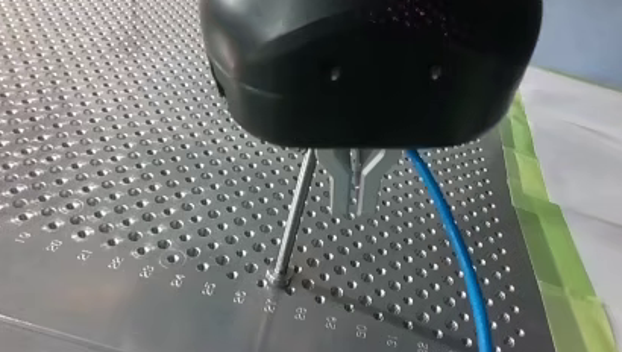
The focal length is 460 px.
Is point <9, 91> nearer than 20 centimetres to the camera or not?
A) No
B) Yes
A) No
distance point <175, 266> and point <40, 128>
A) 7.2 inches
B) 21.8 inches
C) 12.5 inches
A) 7.2 inches
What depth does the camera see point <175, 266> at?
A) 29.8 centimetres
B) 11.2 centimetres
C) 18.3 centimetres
A) 29.8 centimetres
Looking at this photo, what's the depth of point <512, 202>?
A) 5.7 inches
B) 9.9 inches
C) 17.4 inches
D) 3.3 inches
C) 17.4 inches
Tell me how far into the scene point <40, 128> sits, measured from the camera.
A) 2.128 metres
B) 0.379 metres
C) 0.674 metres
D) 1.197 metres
B) 0.379 metres
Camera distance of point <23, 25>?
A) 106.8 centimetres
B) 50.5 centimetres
B) 50.5 centimetres
